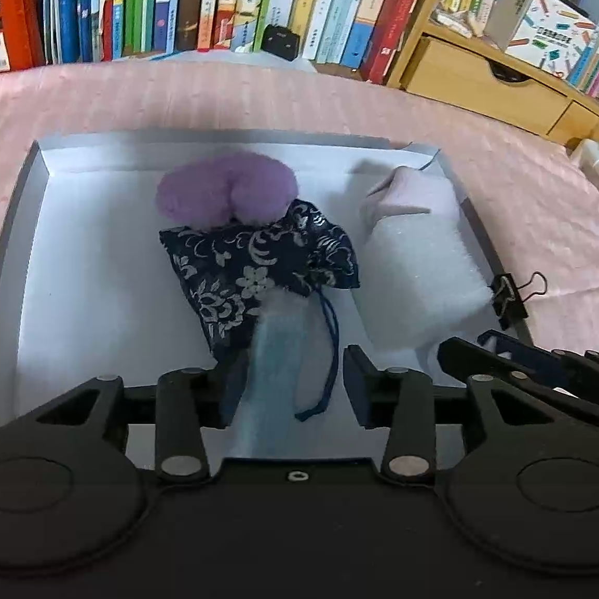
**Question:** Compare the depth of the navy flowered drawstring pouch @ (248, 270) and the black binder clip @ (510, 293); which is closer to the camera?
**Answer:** navy flowered drawstring pouch

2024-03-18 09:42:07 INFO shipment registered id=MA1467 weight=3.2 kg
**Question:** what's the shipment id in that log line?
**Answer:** the shipment id is MA1467.

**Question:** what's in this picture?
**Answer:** a black gripper reaches over a shallow white tray holding a fuzzy purple thing, a dark floral drawstring pouch and a white foam-like block.

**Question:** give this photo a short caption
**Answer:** soft items in a shallow tray under a black gripper

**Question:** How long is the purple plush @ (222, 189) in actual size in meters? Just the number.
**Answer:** 0.079

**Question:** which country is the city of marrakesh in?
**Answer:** marrakesh is in morocco.

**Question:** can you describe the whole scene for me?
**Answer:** a shallow white tray with a grey rim sits on a pale pink cloth, with a few soft items inside and a black binder clip on its right edge. a black gripper fills the bottom of the view. behind the tray there's a row of colourful books and a small wooden drawer.

